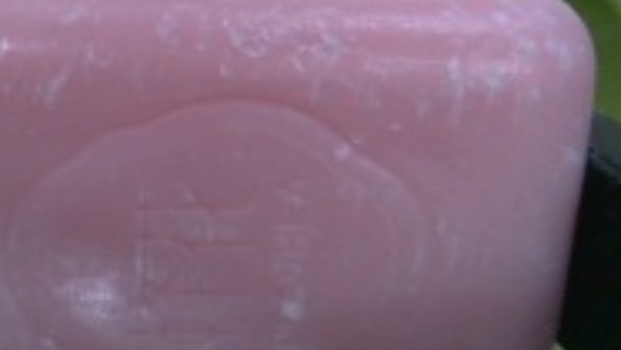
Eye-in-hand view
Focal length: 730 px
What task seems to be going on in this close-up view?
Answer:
Possibly approaching or handling a soap bar
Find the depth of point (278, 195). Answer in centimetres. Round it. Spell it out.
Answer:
seven centimetres
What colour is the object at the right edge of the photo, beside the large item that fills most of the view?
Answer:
Black, or very dark
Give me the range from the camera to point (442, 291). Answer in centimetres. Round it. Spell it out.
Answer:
eight centimetres
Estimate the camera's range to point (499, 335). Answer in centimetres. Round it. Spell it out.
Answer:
eight centimetres
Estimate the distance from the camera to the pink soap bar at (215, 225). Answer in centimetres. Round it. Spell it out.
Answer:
seven centimetres
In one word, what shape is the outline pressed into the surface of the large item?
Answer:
Oval
